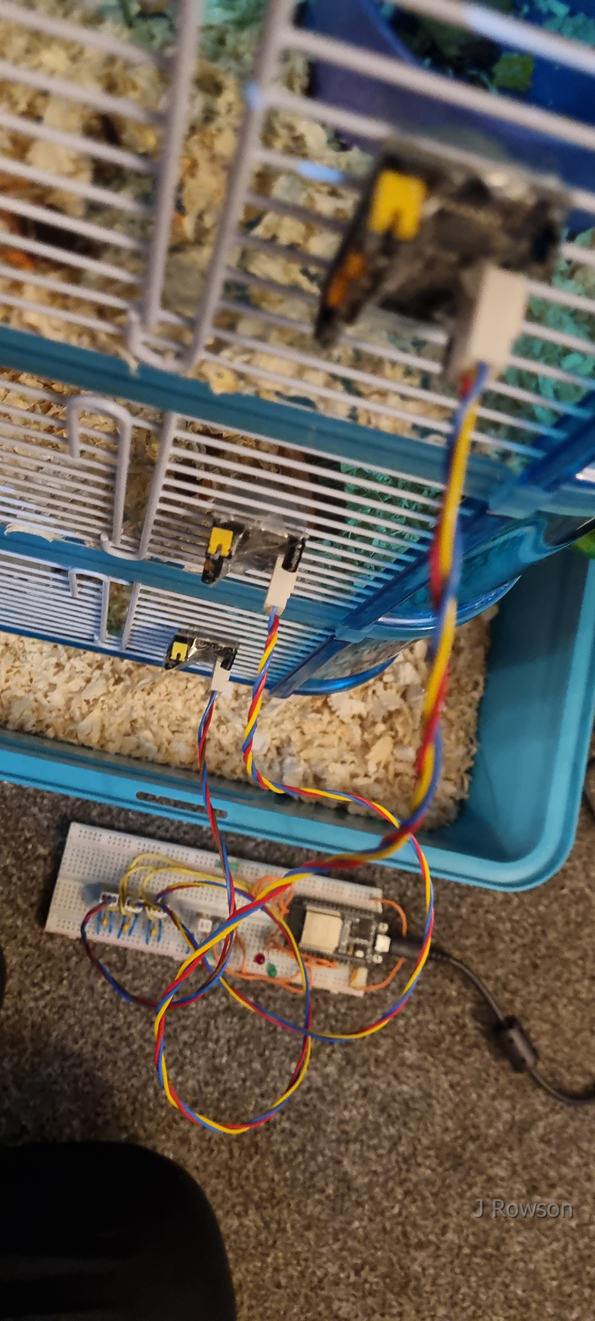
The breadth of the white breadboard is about 0.05 meters.
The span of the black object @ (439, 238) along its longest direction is 0.04 meters.
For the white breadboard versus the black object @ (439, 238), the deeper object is the white breadboard.
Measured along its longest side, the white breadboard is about 0.15 meters.
